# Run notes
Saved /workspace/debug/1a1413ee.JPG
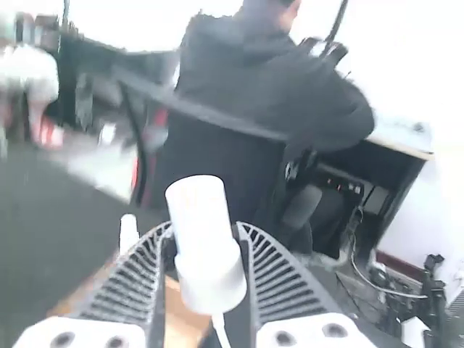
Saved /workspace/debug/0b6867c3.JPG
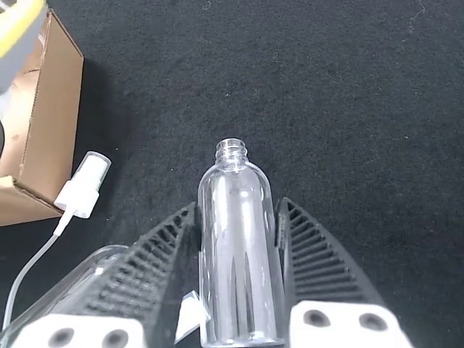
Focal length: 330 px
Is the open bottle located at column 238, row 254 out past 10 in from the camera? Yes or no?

No.

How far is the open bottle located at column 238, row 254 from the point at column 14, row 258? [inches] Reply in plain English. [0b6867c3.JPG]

Roughly 6.6 in in a straight line.

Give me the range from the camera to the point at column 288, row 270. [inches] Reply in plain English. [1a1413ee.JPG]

I'd estimate 4.0 in.

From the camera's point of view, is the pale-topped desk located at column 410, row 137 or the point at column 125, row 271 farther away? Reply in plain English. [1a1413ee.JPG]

The pale-topped desk located at column 410, row 137 is further.

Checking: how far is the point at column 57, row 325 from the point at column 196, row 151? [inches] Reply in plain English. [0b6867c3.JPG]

Around 6.3 in, point to point.

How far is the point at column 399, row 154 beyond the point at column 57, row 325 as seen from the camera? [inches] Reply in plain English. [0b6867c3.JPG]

Something like 4.9 in.

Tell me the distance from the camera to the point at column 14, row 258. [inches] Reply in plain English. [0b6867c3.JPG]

8.5 in, roughly.

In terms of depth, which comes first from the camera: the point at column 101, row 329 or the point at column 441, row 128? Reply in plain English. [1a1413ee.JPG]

It looks like the point at column 101, row 329 is nearer.

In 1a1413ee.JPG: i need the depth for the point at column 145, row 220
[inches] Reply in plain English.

It's roughly 22.5 in from the lens.

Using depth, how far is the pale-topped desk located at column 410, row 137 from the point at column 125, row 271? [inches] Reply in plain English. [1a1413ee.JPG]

~55.2 in

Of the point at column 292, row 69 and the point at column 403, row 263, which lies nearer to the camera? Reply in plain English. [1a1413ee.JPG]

That's the point at column 292, row 69.

